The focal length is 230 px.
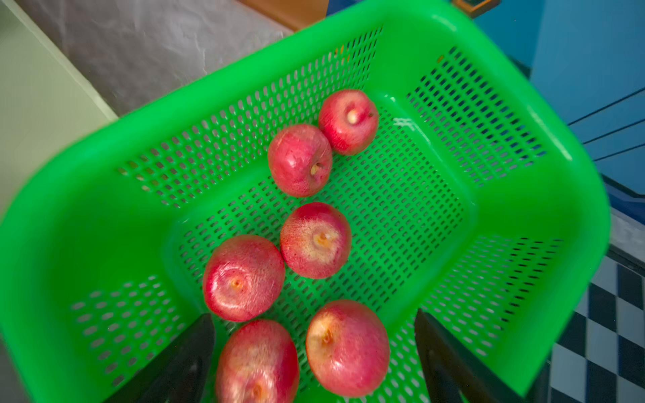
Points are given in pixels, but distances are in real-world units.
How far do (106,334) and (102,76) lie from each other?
24.6cm

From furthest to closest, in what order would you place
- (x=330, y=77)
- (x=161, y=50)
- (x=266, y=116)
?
(x=161, y=50) → (x=330, y=77) → (x=266, y=116)

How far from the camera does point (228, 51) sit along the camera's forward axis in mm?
276

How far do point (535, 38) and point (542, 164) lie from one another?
118 millimetres

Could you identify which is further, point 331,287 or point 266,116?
point 331,287

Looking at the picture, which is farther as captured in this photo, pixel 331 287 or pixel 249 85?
pixel 331 287

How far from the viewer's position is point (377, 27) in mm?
213

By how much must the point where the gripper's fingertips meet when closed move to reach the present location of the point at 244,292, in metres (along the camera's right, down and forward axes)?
(-0.053, 0.014, 0.069)

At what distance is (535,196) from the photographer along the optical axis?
220 mm

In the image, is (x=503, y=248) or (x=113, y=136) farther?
(x=503, y=248)

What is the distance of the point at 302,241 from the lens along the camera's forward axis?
180 mm

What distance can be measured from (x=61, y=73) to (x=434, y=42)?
380 millimetres

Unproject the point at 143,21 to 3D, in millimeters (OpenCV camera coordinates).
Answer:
(-203, -193, 266)

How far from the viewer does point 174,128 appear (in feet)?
0.49

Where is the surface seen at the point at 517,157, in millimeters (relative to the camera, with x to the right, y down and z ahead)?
(203, -37, 226)

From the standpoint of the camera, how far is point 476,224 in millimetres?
265

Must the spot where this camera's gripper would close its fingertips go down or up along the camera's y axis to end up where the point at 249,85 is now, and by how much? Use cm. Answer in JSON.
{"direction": "up", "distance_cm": 12.6}

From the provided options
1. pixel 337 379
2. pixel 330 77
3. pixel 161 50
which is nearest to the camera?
pixel 337 379

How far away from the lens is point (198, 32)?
0.906ft

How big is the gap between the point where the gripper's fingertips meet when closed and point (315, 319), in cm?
9.2

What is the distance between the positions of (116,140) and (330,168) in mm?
157

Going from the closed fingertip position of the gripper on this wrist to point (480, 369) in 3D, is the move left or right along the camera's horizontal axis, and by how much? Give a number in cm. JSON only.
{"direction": "right", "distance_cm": 4.7}

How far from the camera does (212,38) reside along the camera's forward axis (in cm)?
27.7

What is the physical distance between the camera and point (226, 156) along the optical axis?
0.661 ft

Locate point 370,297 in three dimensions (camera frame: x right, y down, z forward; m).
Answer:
(0.056, 0.095, 0.228)

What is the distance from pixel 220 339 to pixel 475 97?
1.091ft

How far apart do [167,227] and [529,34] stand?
0.39 metres
